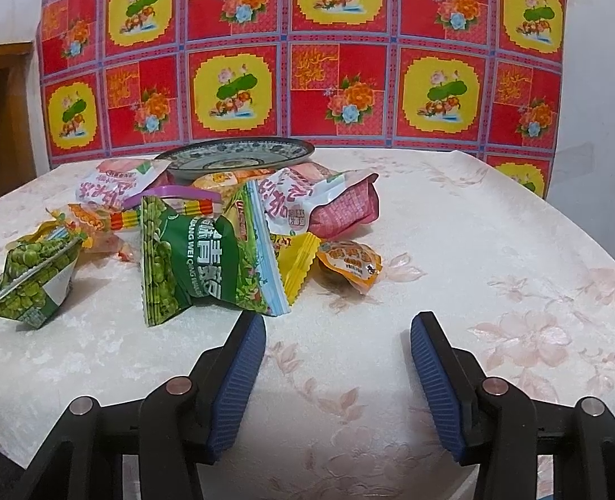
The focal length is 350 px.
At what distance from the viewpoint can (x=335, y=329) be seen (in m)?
0.135

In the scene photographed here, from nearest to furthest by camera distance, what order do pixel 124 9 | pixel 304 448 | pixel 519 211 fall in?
1. pixel 304 448
2. pixel 519 211
3. pixel 124 9

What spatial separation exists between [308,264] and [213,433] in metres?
0.093

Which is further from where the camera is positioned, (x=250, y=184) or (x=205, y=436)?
(x=250, y=184)

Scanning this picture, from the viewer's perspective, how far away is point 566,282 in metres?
0.140

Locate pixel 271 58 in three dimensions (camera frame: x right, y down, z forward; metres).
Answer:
(-0.054, -0.255, 0.412)

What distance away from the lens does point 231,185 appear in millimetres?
242

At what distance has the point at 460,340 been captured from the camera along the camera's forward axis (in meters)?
0.122

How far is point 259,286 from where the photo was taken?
0.140 m

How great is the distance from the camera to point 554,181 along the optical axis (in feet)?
1.531

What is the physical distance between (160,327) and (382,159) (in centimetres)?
30.6

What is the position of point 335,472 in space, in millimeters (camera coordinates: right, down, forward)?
(6, 63, 82)

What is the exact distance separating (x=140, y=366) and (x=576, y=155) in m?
0.646

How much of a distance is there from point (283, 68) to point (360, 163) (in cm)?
18.5

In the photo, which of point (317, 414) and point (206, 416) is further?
point (317, 414)

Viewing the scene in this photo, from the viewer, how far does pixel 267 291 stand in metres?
0.141

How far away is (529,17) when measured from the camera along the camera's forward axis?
34.1 centimetres

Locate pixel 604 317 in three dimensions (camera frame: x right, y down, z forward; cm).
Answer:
(13.5, 3.4, 11.4)

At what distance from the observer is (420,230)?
0.208 meters

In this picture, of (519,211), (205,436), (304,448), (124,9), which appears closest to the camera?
(205,436)

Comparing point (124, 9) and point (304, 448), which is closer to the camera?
point (304, 448)

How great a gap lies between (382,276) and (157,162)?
0.192m
